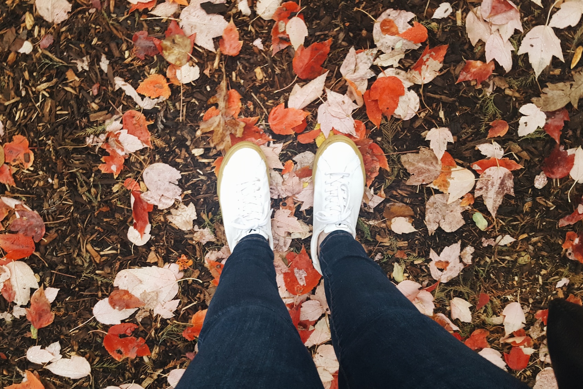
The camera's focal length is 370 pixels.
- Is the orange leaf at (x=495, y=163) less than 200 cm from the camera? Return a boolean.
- True
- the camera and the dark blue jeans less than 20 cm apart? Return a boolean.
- False
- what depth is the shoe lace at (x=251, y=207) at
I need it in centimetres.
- Maybe 67.8 cm.
